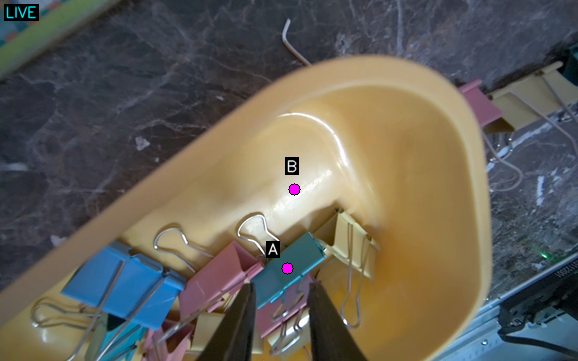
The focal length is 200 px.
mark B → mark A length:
4.8 cm
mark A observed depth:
12.8 cm
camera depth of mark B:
12.1 cm
